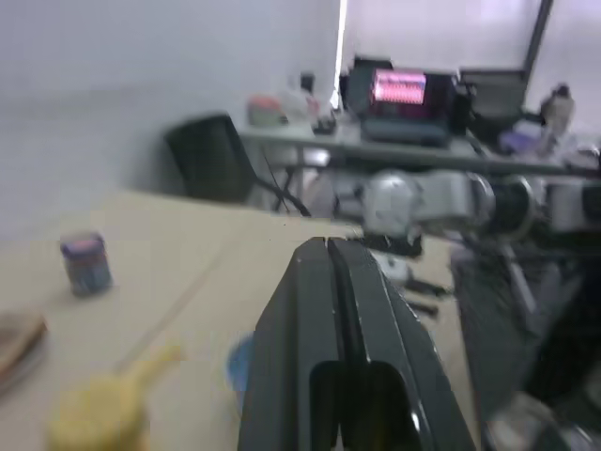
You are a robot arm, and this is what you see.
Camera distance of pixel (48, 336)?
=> The depth is 44.5 cm.
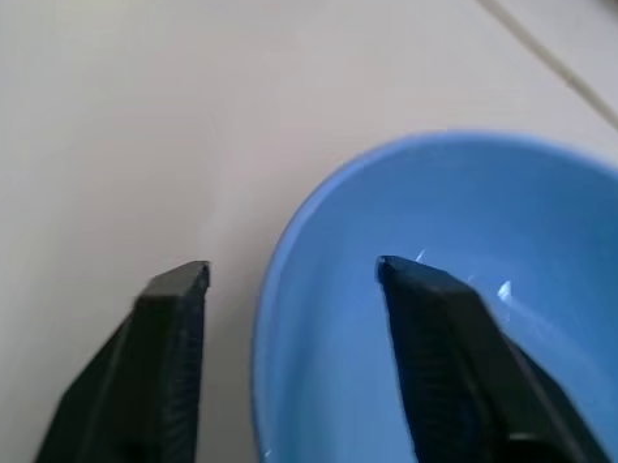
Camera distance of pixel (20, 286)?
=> The depth is 13.9 cm.
